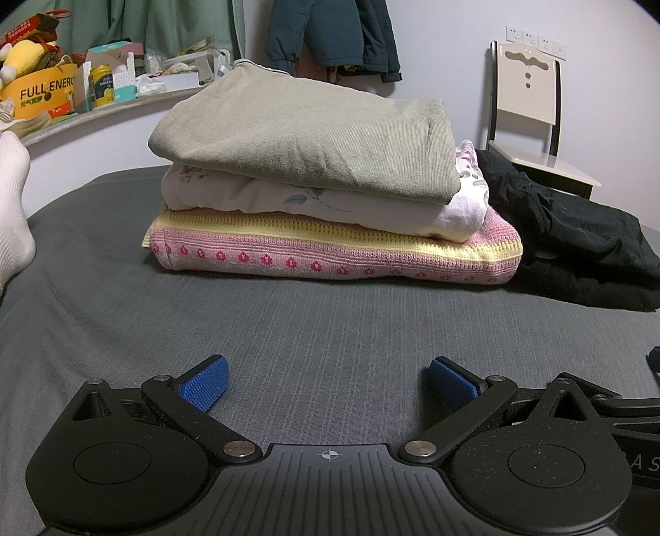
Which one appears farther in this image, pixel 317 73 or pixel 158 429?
pixel 317 73

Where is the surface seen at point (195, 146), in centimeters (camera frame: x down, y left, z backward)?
(-8.3, 8.0, -16.0)

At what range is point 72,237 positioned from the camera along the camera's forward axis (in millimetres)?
272

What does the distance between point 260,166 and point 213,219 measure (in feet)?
0.20

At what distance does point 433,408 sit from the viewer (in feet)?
0.42

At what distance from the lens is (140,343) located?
15.7cm

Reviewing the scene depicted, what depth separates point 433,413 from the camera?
0.411ft

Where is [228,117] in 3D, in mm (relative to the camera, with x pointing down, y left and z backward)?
(-113, 68, -178)

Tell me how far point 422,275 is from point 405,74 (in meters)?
1.38

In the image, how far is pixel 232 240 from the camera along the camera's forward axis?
192mm

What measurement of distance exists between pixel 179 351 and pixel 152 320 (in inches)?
1.46

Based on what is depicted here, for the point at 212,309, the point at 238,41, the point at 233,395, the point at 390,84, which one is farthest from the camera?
the point at 390,84

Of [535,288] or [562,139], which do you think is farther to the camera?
[562,139]

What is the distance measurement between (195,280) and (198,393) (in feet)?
0.40

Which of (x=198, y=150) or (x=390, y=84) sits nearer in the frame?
(x=198, y=150)

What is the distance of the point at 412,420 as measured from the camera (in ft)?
0.41

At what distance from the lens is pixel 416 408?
5.05 inches

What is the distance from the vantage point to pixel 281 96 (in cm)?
21.9

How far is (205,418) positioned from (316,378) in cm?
7.6

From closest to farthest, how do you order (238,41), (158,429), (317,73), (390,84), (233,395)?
1. (158,429)
2. (233,395)
3. (238,41)
4. (317,73)
5. (390,84)

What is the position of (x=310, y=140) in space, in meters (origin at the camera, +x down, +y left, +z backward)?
(-0.077, 0.010, -0.151)

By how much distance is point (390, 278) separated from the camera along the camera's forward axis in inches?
7.96

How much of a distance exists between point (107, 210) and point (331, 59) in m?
0.90
